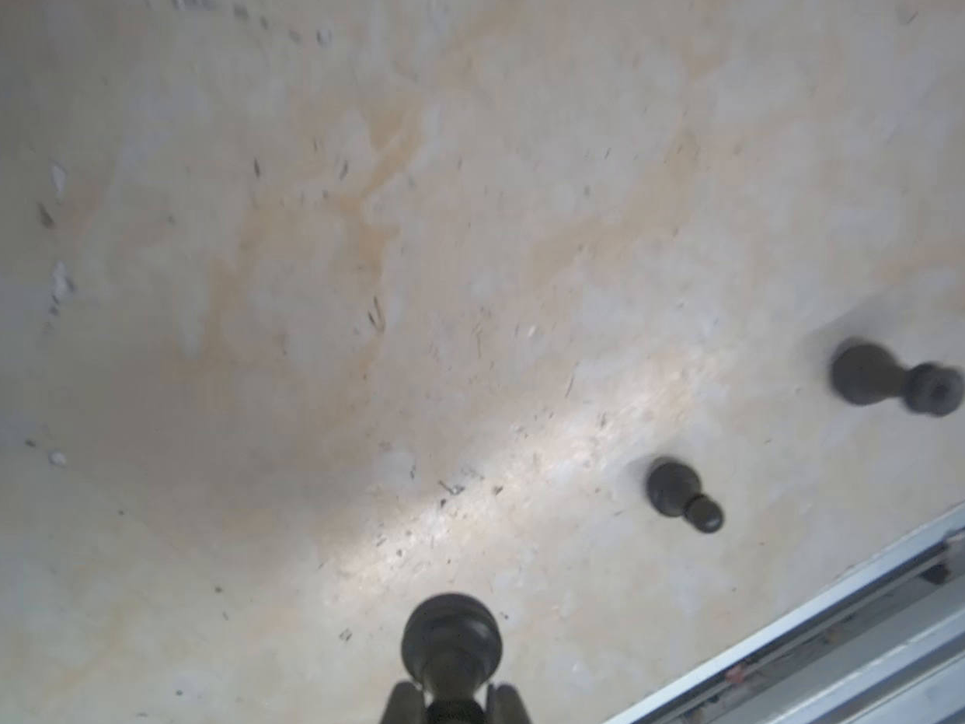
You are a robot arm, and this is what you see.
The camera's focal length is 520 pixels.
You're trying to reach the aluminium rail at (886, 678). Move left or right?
Right.
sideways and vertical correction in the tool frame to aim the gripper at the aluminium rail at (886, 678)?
Right: 0.156 m; down: 0.073 m.
